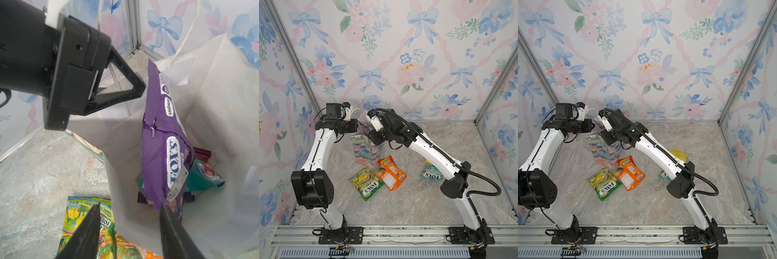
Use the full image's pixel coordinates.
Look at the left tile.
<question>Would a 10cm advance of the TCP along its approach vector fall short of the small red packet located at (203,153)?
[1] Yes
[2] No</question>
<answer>[1]</answer>
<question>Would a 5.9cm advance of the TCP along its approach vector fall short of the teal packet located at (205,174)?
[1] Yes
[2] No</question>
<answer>[1]</answer>
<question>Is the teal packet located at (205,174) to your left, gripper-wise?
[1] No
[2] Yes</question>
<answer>[1]</answer>
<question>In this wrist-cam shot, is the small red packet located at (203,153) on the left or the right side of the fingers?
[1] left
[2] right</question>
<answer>[2]</answer>
